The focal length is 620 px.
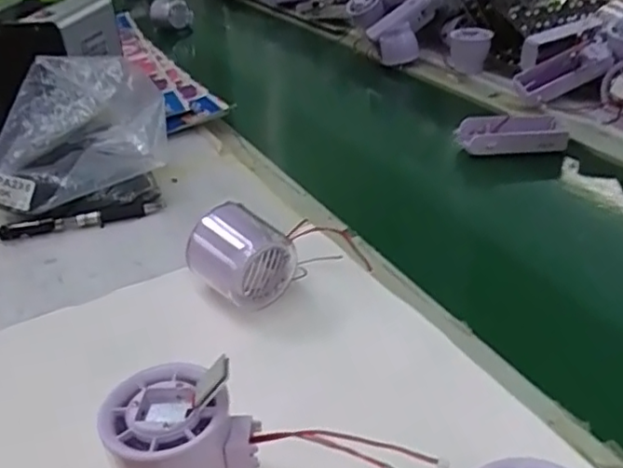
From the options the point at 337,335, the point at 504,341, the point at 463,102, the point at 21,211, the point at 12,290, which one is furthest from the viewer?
the point at 463,102

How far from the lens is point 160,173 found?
0.577 m

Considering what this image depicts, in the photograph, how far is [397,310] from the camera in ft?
1.303

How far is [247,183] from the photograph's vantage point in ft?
2.062

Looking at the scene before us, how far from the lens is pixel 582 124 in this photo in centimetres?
68.3

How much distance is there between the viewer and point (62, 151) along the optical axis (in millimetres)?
553

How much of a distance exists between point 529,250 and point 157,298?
1.108 feet

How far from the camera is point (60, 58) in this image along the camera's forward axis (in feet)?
1.877

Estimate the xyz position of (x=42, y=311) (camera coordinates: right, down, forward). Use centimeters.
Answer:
(-19.1, 5.5, 44.1)

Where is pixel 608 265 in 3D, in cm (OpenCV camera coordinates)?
(24.9, 2.6, 52.3)

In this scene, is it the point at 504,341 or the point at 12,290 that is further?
the point at 504,341

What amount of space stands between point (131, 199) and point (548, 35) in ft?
1.710

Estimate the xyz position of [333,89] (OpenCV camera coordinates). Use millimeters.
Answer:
(45, -292, 1255)

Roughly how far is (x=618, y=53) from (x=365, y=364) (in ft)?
1.815

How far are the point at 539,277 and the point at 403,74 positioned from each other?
1.452ft

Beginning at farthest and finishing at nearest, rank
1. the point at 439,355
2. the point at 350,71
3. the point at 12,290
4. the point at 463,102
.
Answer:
the point at 350,71 → the point at 463,102 → the point at 12,290 → the point at 439,355

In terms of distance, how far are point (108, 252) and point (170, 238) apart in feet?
0.166

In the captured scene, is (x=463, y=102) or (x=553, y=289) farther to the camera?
(x=463, y=102)

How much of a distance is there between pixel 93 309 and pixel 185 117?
0.355 m

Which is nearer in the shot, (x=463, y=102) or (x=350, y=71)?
(x=463, y=102)

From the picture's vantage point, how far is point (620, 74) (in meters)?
0.713

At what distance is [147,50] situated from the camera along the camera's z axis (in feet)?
3.191

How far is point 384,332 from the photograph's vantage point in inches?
15.28
